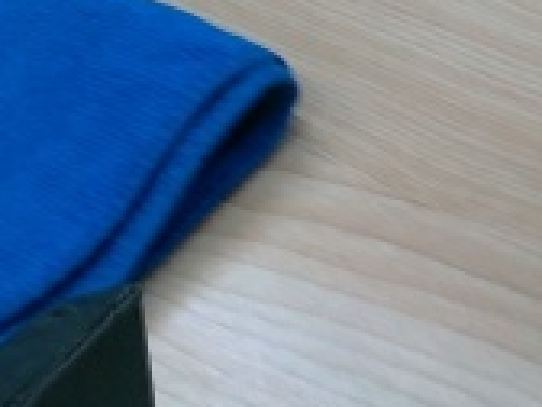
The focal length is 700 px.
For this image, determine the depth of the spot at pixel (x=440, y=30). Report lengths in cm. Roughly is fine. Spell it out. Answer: twenty-one centimetres
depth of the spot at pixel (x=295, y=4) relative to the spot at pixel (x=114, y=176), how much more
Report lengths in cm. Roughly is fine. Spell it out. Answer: six centimetres
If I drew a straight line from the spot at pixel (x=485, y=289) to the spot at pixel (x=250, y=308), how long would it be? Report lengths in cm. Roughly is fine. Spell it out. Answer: five centimetres
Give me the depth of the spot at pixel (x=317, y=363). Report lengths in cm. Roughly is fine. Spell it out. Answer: fifteen centimetres
